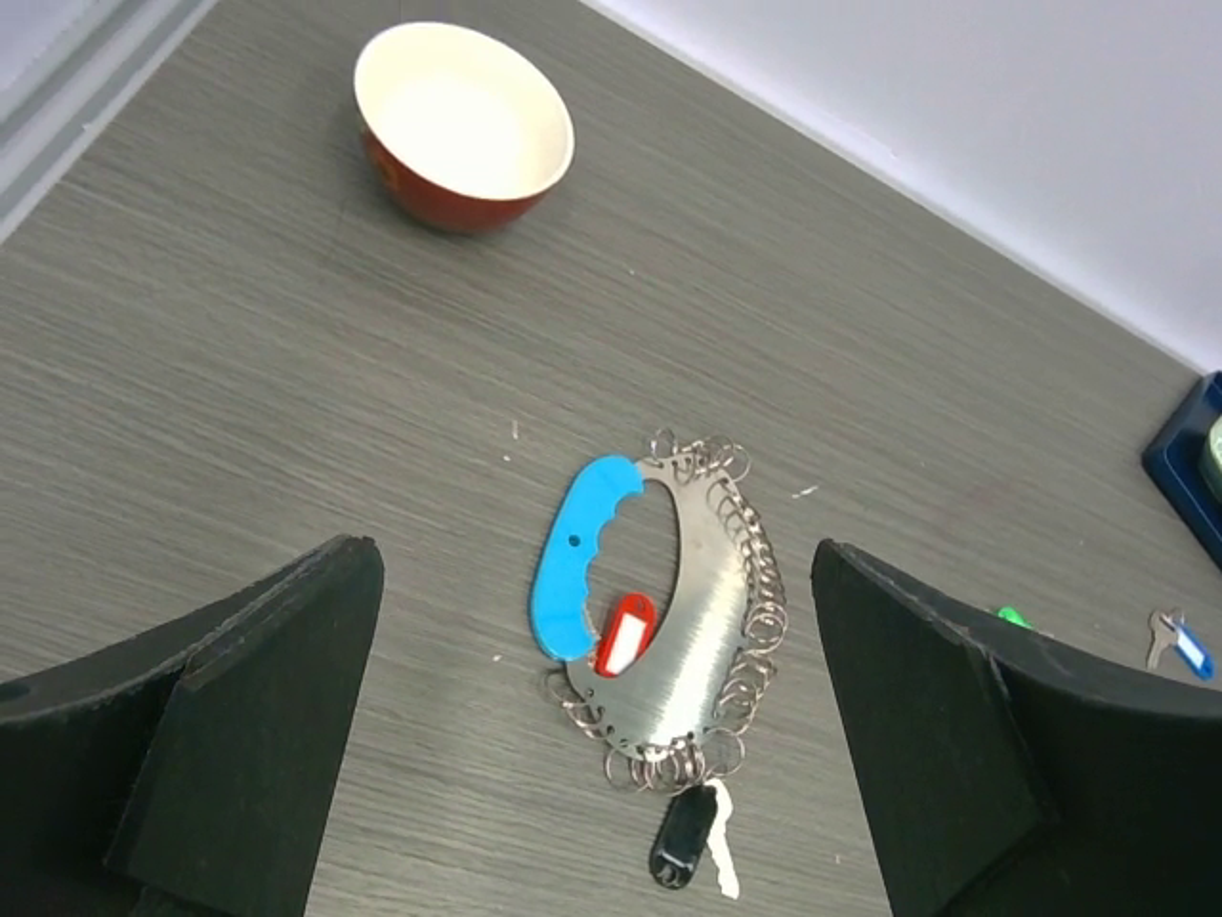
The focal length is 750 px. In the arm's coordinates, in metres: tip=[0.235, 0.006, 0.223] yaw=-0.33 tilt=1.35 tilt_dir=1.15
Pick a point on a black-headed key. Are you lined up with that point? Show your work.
Black-headed key: at (686, 841)
Spot straight below the gripper: (406, 702)
Offset right in the picture ≈ 0.134 m
Offset up in the picture ≈ -0.055 m
Picture right, in the arm's axes = (cos(yaw), sin(yaw)) = (cos(-0.33), sin(-0.33)) = (0.946, -0.324)
Picture up, in the arm's axes = (-sin(yaw), cos(yaw)) = (0.324, 0.946)
Move = offset right × picture right + offset up × picture up = 0.134 × (0.946, -0.324) + (-0.055) × (0.324, 0.946) = (0.109, -0.095) m
Goal = tip + move = (0.235, 0.006) + (0.109, -0.095) = (0.344, -0.089) m
Distance to move = √(0.109² + (-0.095)²) = 0.145 m
Lined up (within 0.02 m)? 0.145 ≥ 0.02, so no
